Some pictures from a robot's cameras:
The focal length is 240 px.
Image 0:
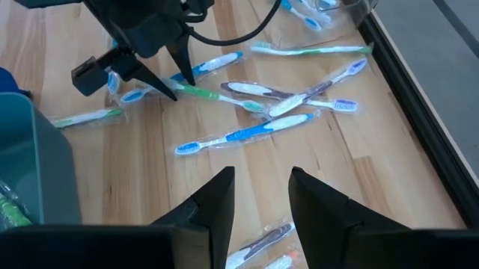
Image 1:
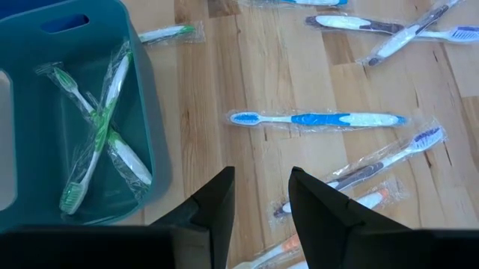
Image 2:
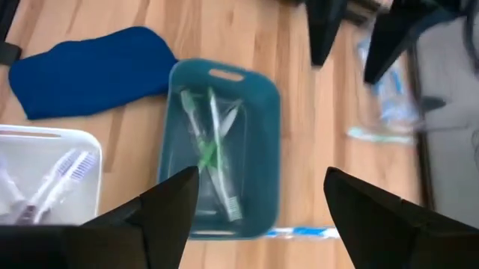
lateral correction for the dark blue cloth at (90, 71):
Left 7.8 inches.
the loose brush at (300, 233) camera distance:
14.9 inches.
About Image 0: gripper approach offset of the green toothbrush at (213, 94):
9.5 inches.
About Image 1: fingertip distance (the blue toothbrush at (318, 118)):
6.7 inches.
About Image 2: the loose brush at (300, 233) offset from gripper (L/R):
Right 3.2 inches.
